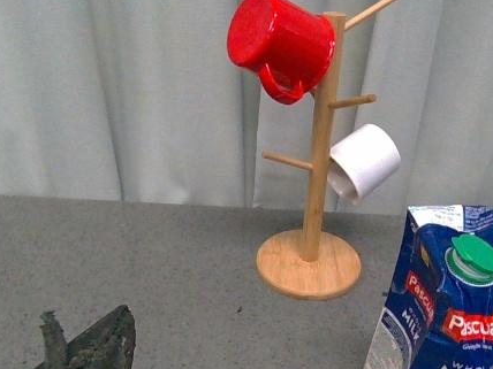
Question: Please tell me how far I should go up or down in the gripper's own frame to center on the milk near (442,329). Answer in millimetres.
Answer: 120 mm down.

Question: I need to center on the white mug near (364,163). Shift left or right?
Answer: Right.

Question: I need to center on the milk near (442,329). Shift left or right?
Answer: Right.

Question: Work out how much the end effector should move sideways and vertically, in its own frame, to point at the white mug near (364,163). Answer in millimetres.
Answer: 81 mm right and 109 mm down.

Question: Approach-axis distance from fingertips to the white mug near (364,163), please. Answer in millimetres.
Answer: 389 mm.

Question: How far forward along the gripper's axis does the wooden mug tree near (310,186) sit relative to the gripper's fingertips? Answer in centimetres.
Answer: 39.7 cm.

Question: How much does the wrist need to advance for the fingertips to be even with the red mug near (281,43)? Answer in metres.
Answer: 0.324 m.

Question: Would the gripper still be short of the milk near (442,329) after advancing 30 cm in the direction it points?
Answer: No.

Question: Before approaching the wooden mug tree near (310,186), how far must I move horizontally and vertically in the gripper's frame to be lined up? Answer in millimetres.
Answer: 24 mm right and 139 mm down.

